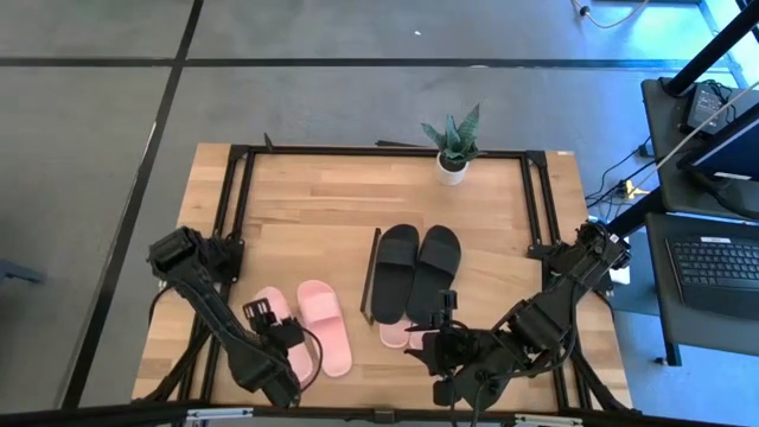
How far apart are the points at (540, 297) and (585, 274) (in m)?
0.090
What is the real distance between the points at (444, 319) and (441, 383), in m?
0.100
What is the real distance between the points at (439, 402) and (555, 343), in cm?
21.2
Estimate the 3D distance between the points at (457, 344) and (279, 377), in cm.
35.7
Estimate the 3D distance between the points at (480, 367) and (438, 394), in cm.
14.2
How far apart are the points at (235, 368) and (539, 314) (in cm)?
49.8
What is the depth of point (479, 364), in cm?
50.8
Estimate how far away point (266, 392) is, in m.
0.720
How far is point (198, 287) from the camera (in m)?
0.627
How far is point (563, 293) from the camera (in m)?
0.556
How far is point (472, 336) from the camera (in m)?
0.594
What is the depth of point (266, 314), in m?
0.826
